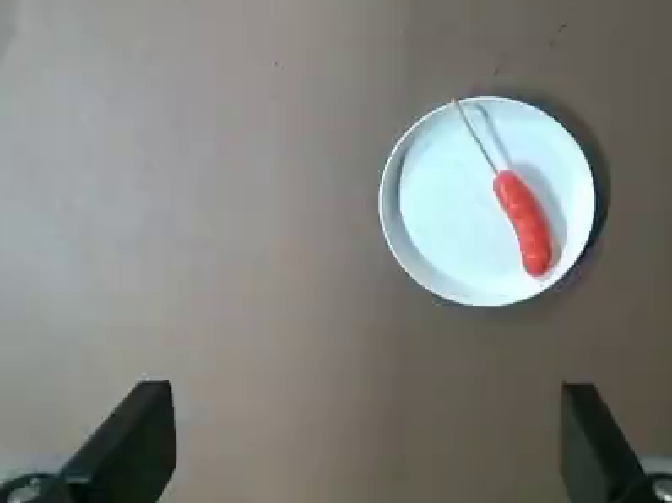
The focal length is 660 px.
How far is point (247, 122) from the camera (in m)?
0.58
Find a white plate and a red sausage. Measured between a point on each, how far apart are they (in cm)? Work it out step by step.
White plate: pixel (448, 232), depth ≈ 57.8 cm
Red sausage: pixel (515, 198), depth ≈ 54.5 cm
Offset across the image ≈ 6.3 cm
Depth offset = 57.8 - 54.5 = 3.3 cm
Total distance = sqrt(offset across the image^2 + depth offset^2) = sqrt(6.3^2 + 3.3^2) = 7.1 cm
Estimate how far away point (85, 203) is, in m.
0.61
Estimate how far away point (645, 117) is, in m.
0.55
